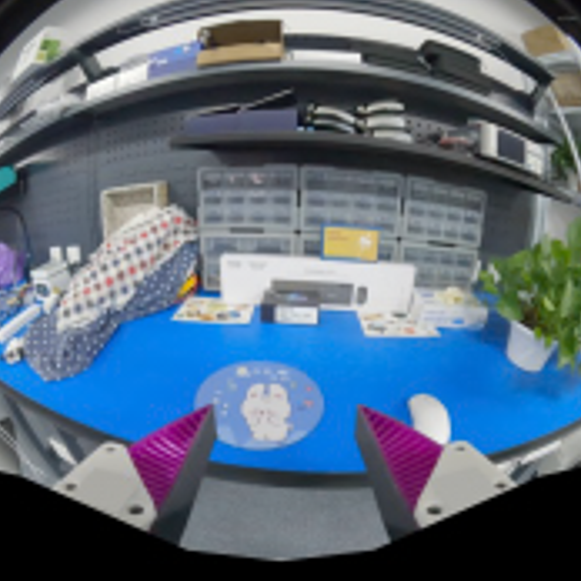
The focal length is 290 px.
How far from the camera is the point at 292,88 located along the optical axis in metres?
0.768

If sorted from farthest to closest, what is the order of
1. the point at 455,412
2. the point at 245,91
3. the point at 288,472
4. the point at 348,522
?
1. the point at 348,522
2. the point at 245,91
3. the point at 455,412
4. the point at 288,472

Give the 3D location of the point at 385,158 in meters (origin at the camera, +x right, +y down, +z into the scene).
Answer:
(0.309, -0.426, 0.841)

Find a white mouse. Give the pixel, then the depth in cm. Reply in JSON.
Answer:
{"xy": [422, 419], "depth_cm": 38.7}

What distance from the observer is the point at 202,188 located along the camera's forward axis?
76.9 cm

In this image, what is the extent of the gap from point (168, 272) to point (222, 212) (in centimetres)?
22.6

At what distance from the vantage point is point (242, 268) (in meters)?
0.778

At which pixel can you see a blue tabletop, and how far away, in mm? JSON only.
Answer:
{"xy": [108, 415], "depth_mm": 387}

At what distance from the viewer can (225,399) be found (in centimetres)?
45.6

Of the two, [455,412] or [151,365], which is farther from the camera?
[151,365]

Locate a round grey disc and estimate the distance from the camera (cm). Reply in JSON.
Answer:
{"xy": [262, 402], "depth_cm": 45.5}

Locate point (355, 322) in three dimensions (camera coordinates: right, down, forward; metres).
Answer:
(0.168, 0.081, 0.738)

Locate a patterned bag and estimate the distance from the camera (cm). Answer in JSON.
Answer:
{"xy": [115, 278], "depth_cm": 64.7}

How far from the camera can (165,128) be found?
84.2cm

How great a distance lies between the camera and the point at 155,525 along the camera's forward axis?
0.181 feet

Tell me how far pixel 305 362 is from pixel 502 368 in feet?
1.530

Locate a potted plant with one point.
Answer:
(542,298)

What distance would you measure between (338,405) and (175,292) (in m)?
0.542

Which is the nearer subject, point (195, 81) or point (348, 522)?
point (195, 81)

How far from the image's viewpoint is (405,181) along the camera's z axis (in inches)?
28.14

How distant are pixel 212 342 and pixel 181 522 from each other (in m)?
0.575

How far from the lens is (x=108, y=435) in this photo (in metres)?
0.352
